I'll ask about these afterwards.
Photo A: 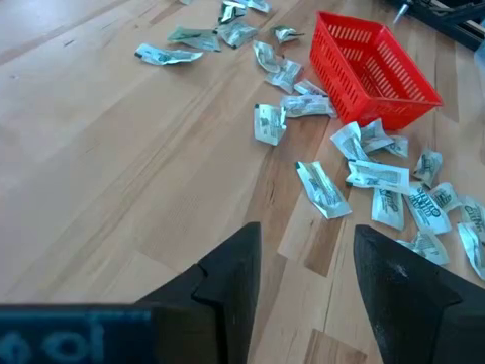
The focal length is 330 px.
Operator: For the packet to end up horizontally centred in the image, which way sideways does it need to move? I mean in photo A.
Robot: left
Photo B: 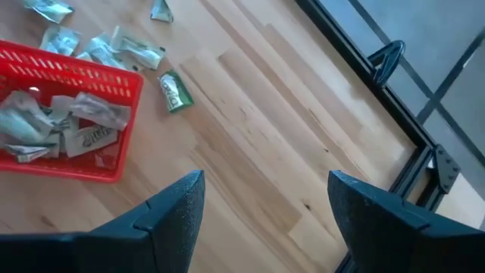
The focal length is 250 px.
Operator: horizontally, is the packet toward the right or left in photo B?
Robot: left
